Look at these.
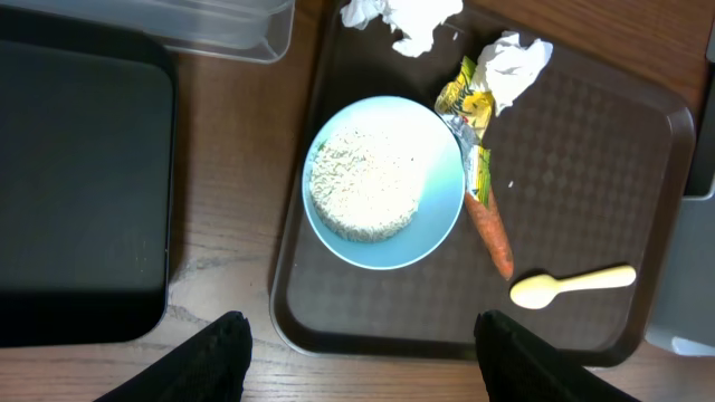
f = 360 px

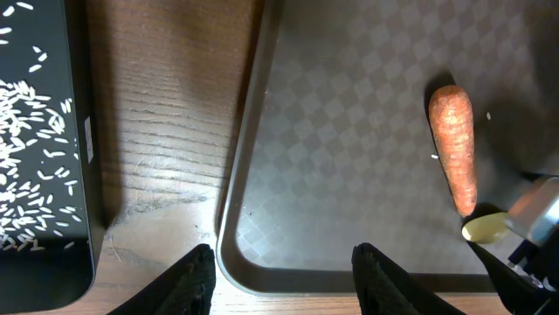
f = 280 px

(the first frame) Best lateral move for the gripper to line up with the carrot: right.
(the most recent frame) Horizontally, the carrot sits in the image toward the right.
